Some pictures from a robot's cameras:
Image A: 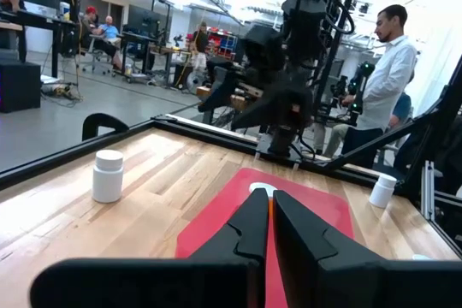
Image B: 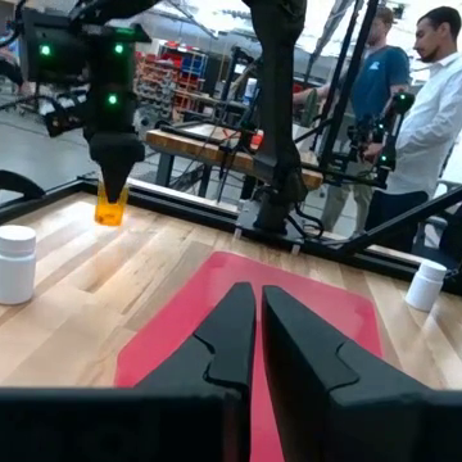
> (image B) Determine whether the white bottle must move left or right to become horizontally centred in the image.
Right
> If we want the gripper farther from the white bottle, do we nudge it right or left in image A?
Right
